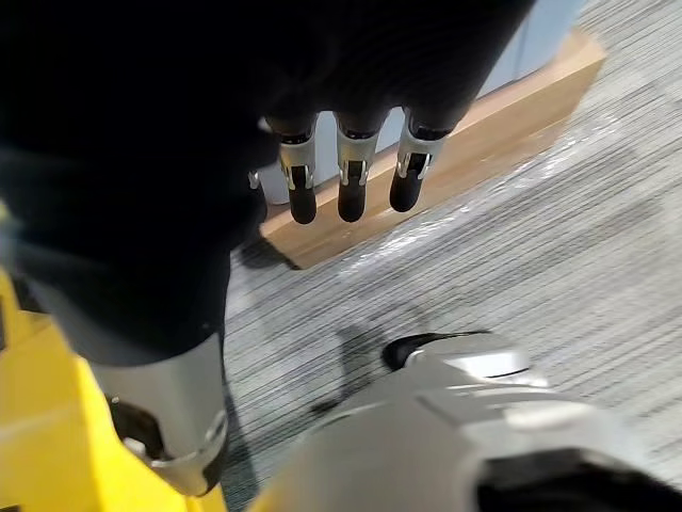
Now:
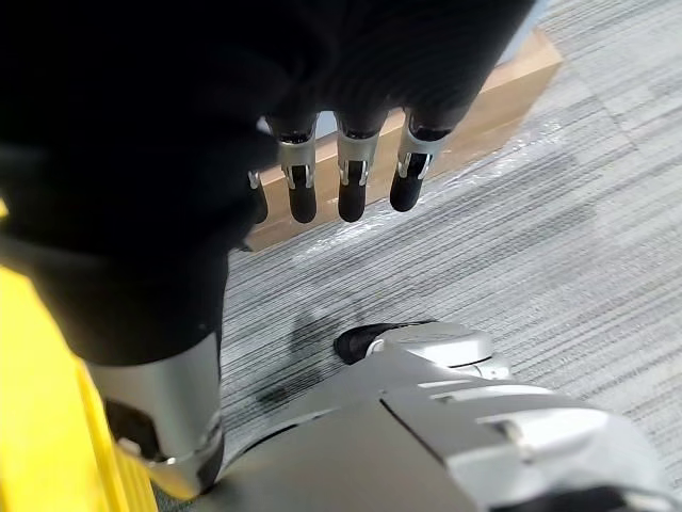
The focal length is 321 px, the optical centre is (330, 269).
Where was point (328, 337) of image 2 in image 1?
[376, 349]
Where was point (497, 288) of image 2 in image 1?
[553, 294]
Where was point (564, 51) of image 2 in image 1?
[611, 41]
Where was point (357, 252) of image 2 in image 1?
[402, 264]
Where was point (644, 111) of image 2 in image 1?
out of view
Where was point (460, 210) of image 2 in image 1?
[509, 215]
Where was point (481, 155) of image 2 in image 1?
[528, 157]
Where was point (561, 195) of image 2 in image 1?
[620, 192]
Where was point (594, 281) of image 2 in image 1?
[665, 282]
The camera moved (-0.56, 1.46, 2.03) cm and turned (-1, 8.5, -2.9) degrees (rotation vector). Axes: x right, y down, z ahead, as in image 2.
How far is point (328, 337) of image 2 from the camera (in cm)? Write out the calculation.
In image 1: (376, 349)
Lens distortion: small
With the camera's turn undone = (376, 349) rotated by (1, -8.5, 2.9) degrees = (324, 343)
Shift in y = 343 - 337 = 6 px, too small to triangulate
Estimated depth: about 55.3 cm
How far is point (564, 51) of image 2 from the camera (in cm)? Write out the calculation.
In image 1: (611, 41)
Lens distortion: too large to triangulate
Estimated depth: about 59.7 cm
